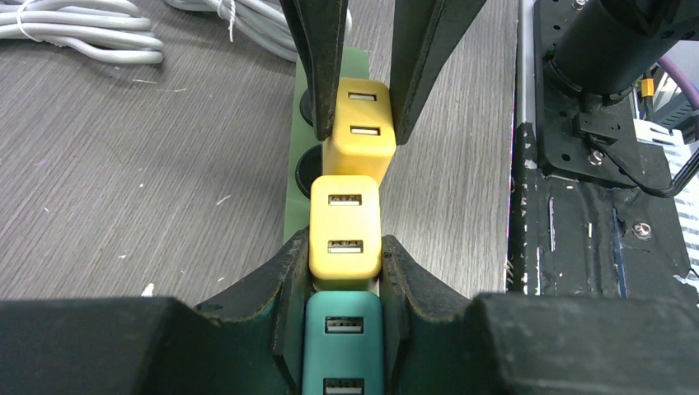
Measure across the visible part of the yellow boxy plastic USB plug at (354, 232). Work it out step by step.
Real size ≈ 2.5 cm
Opposite edges: (309, 232), (381, 232)
Apparent size = 381 − 309 = 72 px
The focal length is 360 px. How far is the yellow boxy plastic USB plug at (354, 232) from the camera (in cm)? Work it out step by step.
Depth = focal length × real size / apparent size = 360 × 2.5 / 72 = 12.5 cm
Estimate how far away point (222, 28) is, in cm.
28.1
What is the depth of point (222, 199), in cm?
21.5
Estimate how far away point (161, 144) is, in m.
0.228
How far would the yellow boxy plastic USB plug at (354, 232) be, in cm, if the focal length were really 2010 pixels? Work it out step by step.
Depth = focal length × real size / apparent size = 2010 × 2.5 / 72 = 69.8 cm
